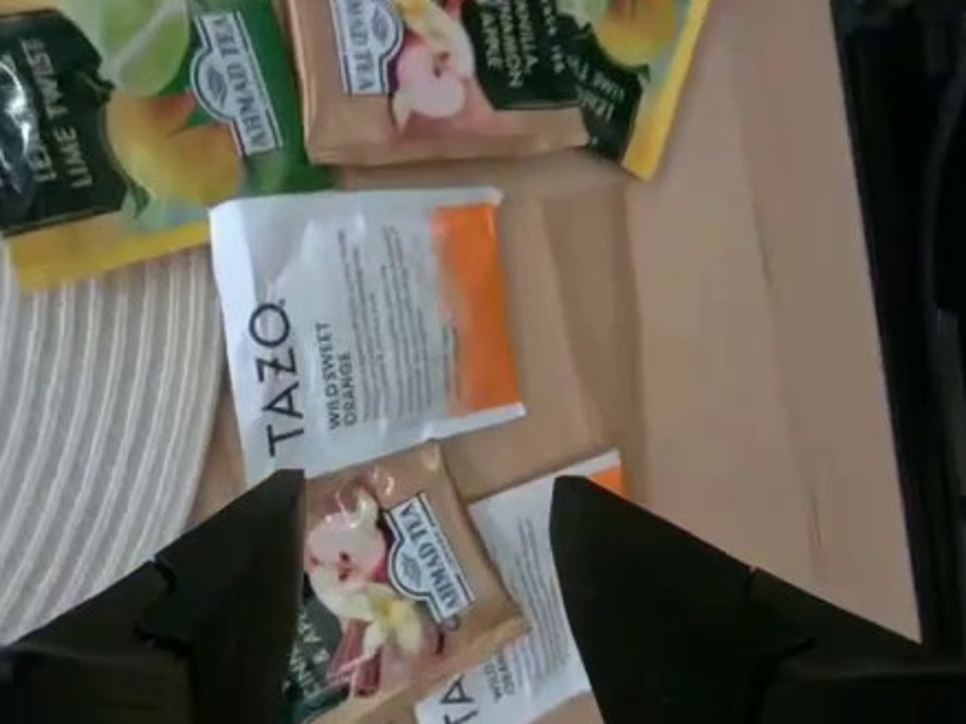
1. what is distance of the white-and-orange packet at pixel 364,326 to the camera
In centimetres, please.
18.1
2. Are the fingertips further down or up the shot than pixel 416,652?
up
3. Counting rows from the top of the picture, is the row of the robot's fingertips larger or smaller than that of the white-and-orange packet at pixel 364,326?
larger
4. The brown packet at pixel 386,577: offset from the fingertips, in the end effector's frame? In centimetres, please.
left 0.8, then down 5.7, then forward 6.4
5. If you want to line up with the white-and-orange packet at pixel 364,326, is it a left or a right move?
left
